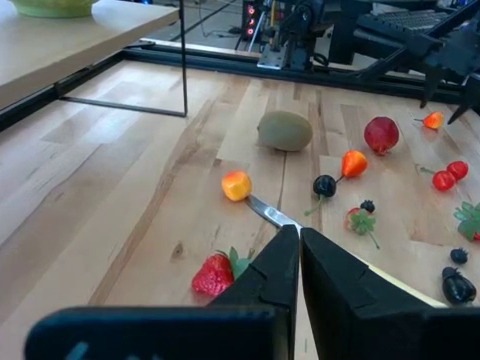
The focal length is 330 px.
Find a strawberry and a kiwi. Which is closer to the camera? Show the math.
Strawberry: pixel (479, 220), depth ≈ 32.2 cm
Kiwi: pixel (285, 133), depth ≈ 41.4 cm
Depths: 32.2 < 41.4
Closer: strawberry
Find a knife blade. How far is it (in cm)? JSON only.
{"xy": [272, 215], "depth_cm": 32.5}
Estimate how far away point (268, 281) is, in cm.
6.8
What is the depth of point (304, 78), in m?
0.662
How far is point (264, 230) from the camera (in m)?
0.311
